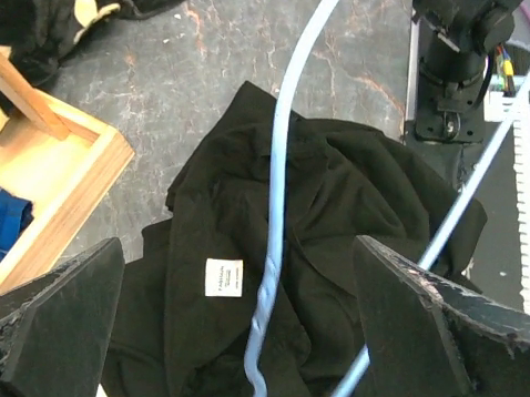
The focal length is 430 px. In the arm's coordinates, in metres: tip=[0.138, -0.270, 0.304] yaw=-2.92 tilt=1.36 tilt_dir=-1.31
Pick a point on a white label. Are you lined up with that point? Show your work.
White label: at (224, 274)
Spot straight below the gripper: (288, 334)
Offset right in the picture ~ -0.053 m
Offset up in the picture ~ 0.053 m
Picture right, in the arm's axes = (cos(yaw), sin(yaw)) = (cos(-2.92), sin(-2.92)) = (-0.976, -0.220)
Picture up, in the arm's axes = (-sin(yaw), cos(yaw)) = (0.220, -0.976)
Move = offset right * picture right + offset up * picture up = -0.053 * (-0.976, -0.220) + 0.053 * (0.220, -0.976) = (0.063, -0.040) m
New position = tip + move = (0.138, -0.270) + (0.063, -0.040) = (0.201, -0.310) m
Length of the move = sqrt(0.063**2 + (-0.040)**2) = 0.075 m
Lined up (within 0.02 m)? 0.075 >= 0.02, so no
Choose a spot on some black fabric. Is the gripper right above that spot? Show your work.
Black fabric: at (174, 374)
Spot straight below the gripper: (288, 334)
Offset right in the picture ~ -0.087 m
Offset up in the picture ~ -0.026 m
Picture right, in the arm's axes = (cos(yaw), sin(yaw)) = (cos(-2.92), sin(-2.92)) = (-0.976, -0.220)
Picture up, in the arm's axes = (-sin(yaw), cos(yaw)) = (0.220, -0.976)
Move = offset right * picture right + offset up * picture up = -0.087 * (-0.976, -0.220) + (-0.026) * (0.220, -0.976) = (0.079, 0.045) m
New position = tip + move = (0.138, -0.270) + (0.079, 0.045) = (0.217, -0.225) m
Length of the move = sqrt(0.079**2 + 0.045**2) = 0.091 m
Lined up (within 0.02 m)? 0.091 >= 0.02, so no
